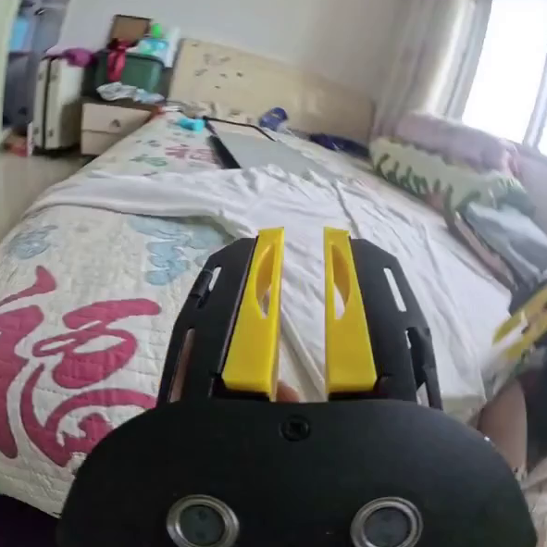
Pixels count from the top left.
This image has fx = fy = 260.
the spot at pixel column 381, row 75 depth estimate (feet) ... 10.0
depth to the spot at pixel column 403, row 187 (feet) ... 6.8
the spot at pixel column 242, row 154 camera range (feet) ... 4.7
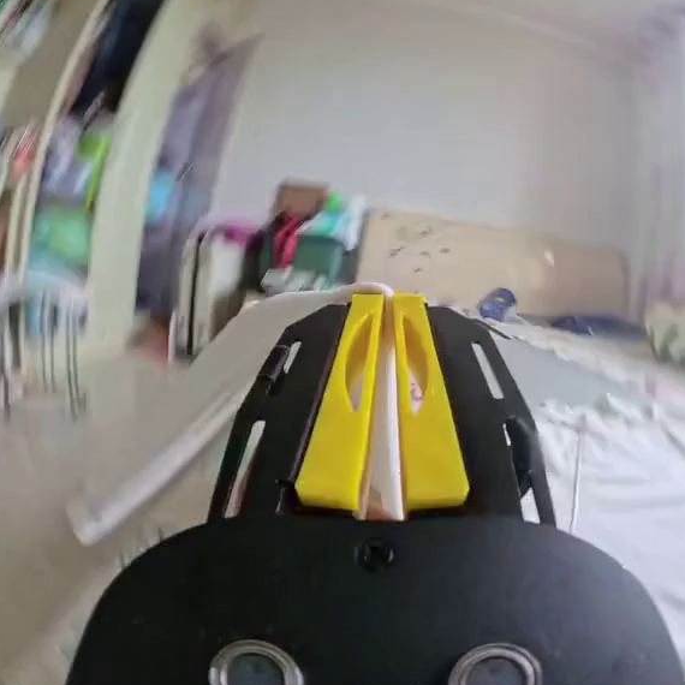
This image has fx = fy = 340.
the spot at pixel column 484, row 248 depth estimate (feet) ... 10.2
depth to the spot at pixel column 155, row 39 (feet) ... 6.4
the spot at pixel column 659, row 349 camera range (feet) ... 5.4
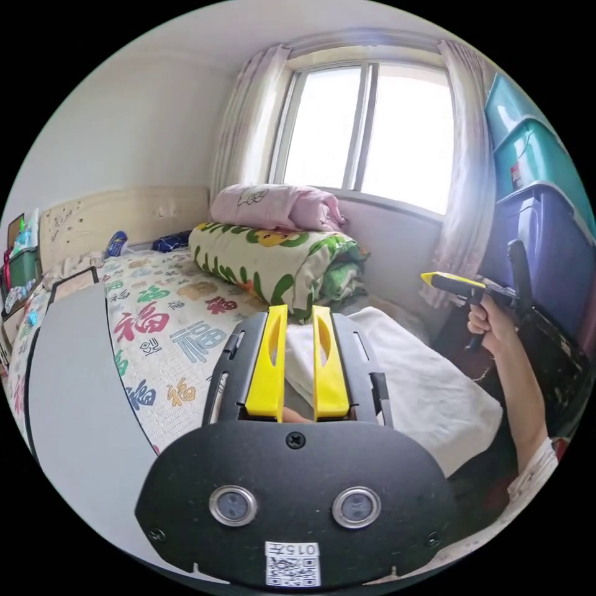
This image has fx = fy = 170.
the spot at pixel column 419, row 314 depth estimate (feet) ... 4.2
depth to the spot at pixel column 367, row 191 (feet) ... 5.0
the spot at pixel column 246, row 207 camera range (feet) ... 3.8
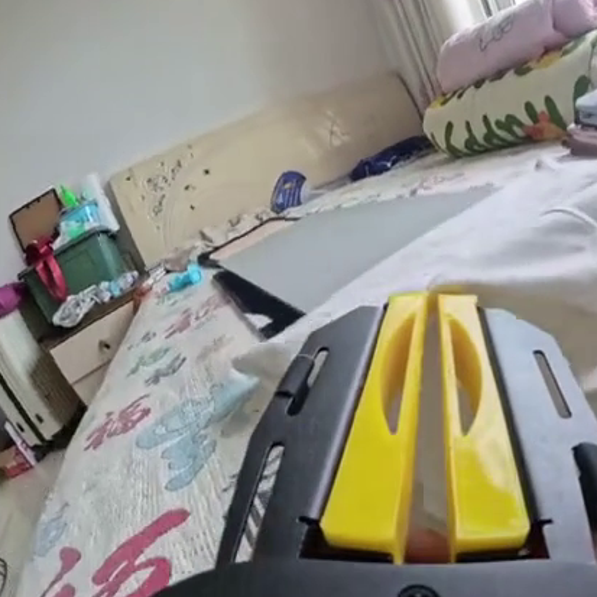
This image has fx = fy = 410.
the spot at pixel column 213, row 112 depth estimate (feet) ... 11.5
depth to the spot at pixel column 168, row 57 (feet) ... 10.8
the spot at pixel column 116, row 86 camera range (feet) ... 10.7
